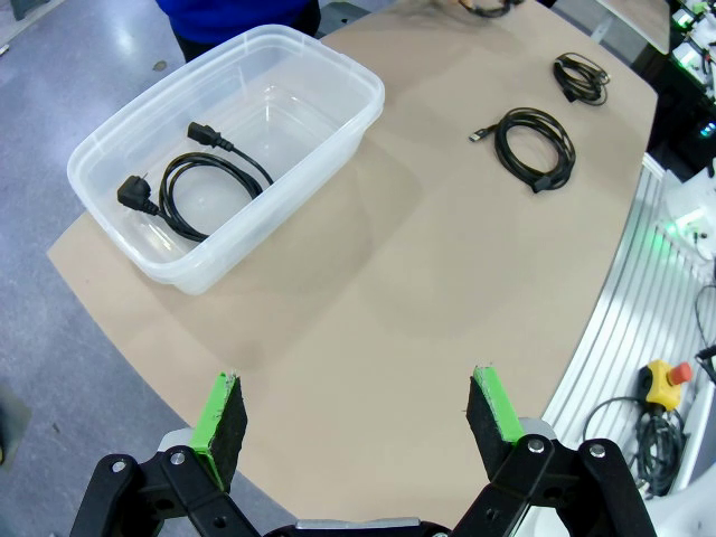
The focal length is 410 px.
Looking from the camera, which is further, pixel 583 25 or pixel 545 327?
pixel 583 25

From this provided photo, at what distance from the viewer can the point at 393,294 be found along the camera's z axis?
1.519ft

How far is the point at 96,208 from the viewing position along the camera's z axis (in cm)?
32.5

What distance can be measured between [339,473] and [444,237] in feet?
1.004

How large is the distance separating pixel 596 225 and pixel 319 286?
0.441 m

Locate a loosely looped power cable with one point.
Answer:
[196, 185]

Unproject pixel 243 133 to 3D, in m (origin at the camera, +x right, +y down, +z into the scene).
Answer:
(-0.152, -0.190, 0.503)

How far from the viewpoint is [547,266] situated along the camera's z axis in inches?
20.14

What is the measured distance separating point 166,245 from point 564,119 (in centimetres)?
68.7

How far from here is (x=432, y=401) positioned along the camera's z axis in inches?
16.66

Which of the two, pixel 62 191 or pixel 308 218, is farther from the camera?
pixel 62 191

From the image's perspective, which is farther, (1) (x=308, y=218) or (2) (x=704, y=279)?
(2) (x=704, y=279)

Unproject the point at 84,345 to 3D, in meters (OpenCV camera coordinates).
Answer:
(-0.952, 0.240, 1.179)

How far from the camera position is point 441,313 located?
0.462 metres

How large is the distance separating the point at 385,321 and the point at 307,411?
13.1 centimetres

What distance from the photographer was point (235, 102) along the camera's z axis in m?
0.502

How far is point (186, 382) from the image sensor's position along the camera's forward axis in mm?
391

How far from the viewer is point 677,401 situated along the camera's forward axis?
1.817 feet
